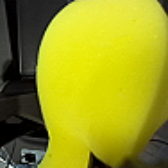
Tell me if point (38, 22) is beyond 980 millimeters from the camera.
No.
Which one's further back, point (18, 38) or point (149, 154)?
Point (149, 154).
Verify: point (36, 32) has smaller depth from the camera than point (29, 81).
No.
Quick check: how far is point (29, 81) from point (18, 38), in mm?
165 millimeters.
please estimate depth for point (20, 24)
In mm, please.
475 millimeters.
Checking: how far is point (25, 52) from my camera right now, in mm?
474 millimeters.
